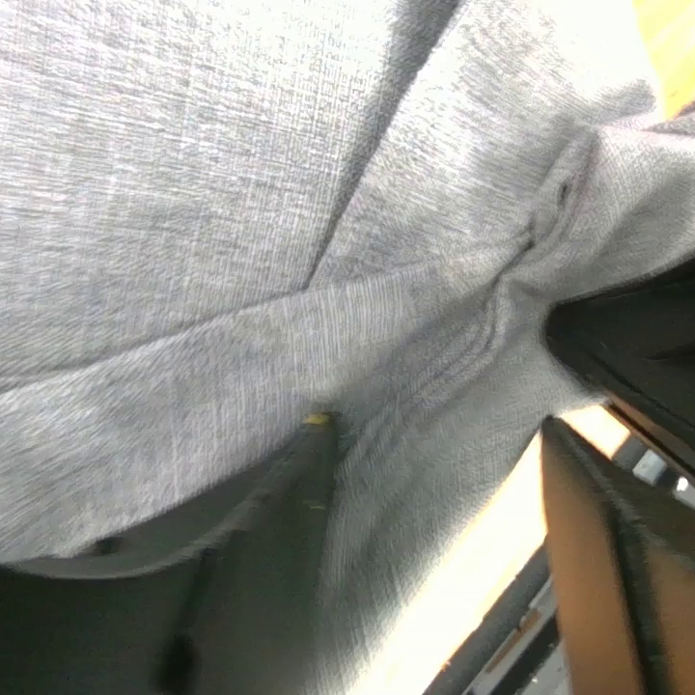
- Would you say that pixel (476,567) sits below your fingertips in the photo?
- Yes.
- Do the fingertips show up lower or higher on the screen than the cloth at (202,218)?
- Lower.
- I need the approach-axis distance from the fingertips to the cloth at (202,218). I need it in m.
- 0.019 m.
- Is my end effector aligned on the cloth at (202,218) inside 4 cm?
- No.
